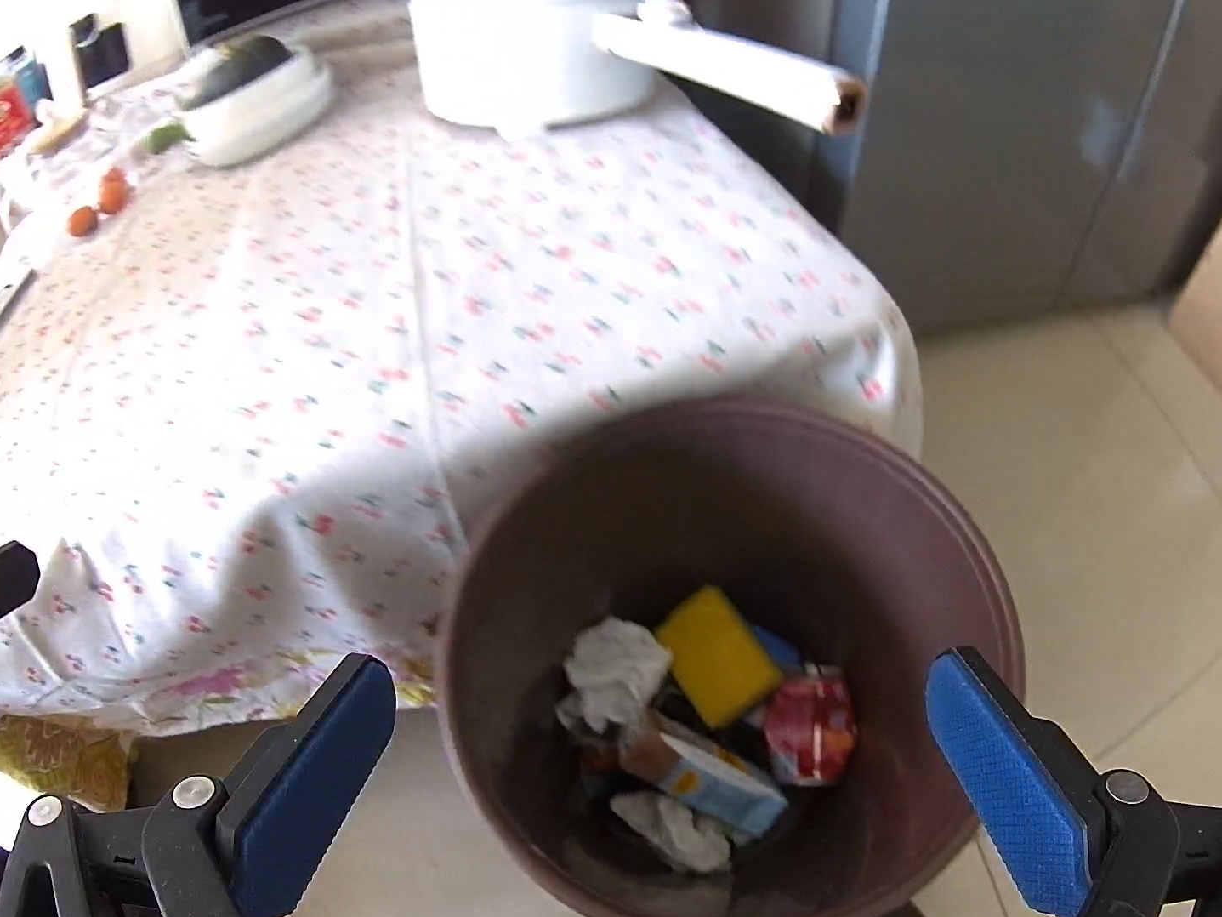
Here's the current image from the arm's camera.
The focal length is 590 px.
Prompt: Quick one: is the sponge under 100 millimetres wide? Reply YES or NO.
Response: YES

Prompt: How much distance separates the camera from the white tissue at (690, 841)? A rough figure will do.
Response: Approx. 337 millimetres

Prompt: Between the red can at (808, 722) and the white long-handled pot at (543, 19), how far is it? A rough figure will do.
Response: Approx. 552 millimetres

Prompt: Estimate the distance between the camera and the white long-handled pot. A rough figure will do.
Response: Approx. 356 millimetres

